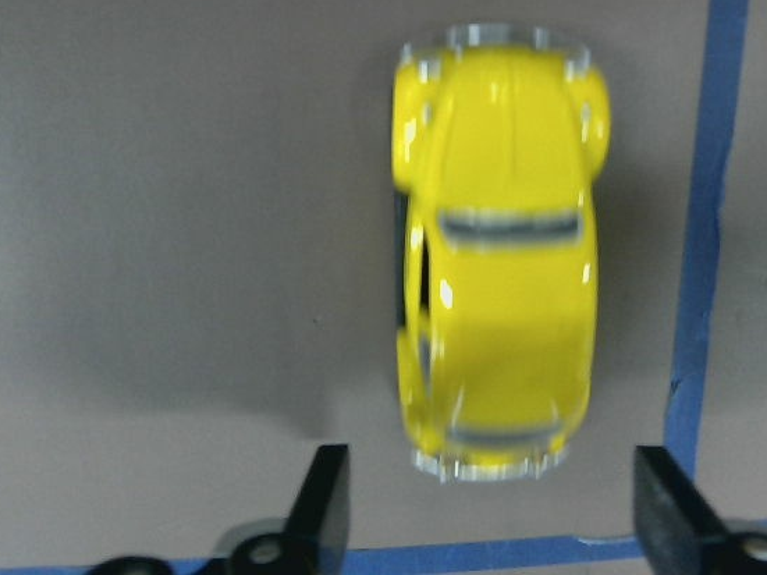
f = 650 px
What lateral and vertical jog brings the TCP onto the line toward the yellow beetle car @ (501, 105) (meters)? Leave out the unit. Positive means right and down. 0.000, -0.088
What's the range from the camera to the yellow beetle car @ (501, 105) (meters)? Leave out the unit. 0.130
